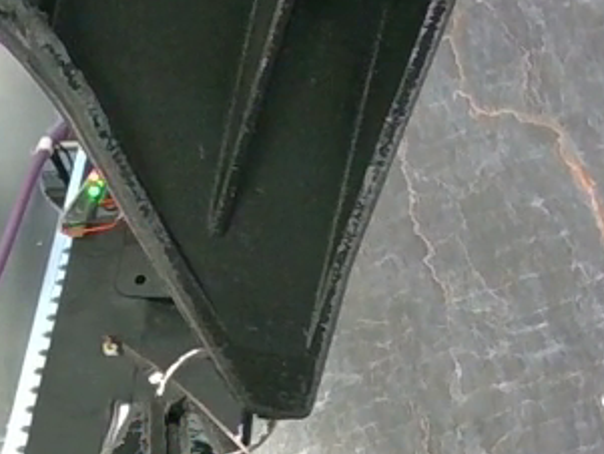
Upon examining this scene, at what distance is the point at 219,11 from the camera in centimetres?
13.8

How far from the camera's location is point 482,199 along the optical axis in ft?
1.535

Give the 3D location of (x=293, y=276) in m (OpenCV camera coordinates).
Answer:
(-0.002, 0.008, 0.148)

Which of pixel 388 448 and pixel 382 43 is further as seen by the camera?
pixel 388 448

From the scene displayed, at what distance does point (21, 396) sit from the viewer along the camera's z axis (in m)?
0.445

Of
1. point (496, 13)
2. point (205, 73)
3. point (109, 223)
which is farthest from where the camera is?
point (496, 13)

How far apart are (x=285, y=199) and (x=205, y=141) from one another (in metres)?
0.016

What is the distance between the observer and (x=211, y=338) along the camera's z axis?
14.7cm

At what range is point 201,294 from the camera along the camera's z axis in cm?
14.4

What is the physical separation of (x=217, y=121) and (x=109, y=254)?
355mm

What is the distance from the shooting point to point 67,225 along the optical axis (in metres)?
0.482

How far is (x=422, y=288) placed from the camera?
0.447 meters

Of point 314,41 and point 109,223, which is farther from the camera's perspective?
point 109,223

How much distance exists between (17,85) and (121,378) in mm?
233

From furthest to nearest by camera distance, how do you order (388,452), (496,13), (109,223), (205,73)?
(496,13)
(109,223)
(388,452)
(205,73)

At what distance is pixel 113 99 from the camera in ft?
0.443

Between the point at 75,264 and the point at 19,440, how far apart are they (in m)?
0.105

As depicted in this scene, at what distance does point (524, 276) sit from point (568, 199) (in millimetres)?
48

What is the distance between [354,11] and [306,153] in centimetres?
2.3

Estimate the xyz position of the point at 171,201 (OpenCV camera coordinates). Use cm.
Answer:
(-2.1, -0.4, 14.0)

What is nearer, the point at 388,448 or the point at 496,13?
the point at 388,448

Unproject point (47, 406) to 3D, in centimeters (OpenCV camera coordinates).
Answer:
(-13.5, 9.4, 43.9)

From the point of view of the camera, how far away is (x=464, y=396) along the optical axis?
0.414m
